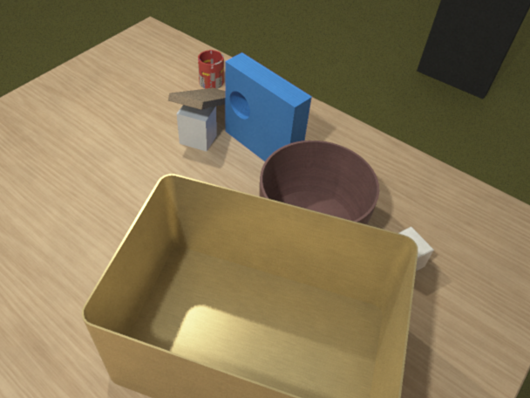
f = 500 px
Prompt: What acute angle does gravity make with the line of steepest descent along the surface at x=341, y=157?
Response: 1°.

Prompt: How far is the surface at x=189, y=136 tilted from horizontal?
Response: 90°.

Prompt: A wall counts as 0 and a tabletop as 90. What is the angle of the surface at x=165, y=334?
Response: 90°.

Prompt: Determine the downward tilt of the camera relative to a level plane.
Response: 50°.

